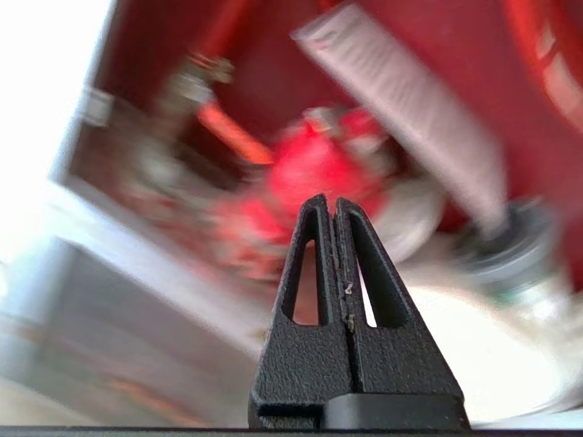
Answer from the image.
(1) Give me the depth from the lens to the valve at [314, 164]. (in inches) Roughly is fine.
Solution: 13 inches
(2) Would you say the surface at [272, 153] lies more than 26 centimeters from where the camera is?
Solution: yes
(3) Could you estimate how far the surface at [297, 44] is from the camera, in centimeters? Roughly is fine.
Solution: 37 centimeters
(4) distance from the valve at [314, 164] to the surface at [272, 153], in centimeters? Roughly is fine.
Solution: 4 centimeters
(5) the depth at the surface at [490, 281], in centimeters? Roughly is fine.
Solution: 41 centimeters
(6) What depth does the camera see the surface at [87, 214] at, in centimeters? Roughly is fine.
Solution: 38 centimeters
